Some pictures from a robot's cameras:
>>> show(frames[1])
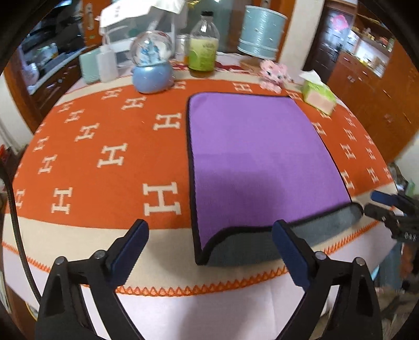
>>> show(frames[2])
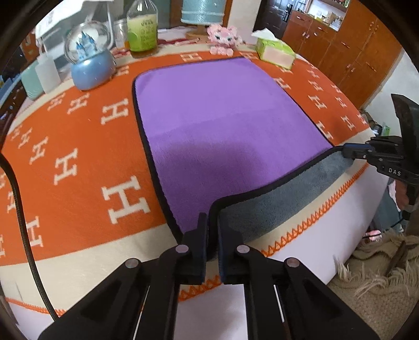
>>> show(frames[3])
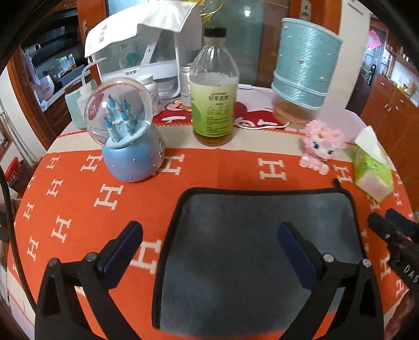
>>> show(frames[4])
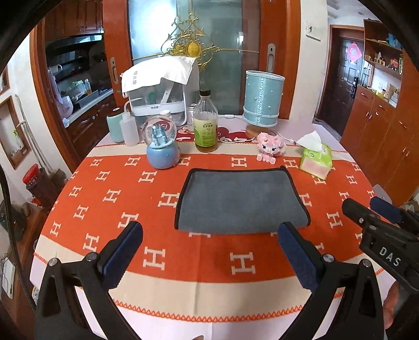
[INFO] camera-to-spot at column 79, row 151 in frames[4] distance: 114.0 cm
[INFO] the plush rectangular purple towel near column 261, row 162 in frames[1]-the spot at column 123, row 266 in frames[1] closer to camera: the spot at column 123, row 266 in frames[1]
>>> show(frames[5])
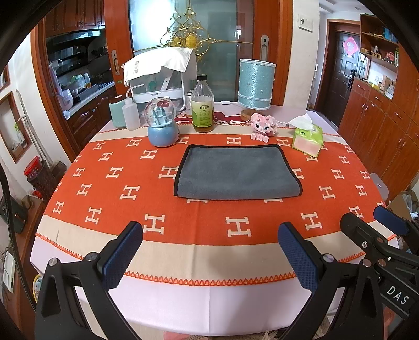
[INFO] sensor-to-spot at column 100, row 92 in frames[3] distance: 13.8 cm
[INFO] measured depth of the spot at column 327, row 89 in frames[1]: 33.1 cm
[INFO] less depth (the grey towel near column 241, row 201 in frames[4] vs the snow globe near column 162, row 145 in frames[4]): the grey towel
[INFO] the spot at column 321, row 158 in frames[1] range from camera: 25.8 cm
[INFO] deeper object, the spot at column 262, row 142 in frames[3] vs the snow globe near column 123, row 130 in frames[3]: the spot at column 262, row 142 in frames[3]
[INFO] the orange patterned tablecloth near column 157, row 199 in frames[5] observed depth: 35.5 cm
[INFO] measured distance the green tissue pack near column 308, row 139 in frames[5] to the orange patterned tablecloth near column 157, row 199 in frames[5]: 46.8 cm
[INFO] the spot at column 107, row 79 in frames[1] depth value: 35.4 cm
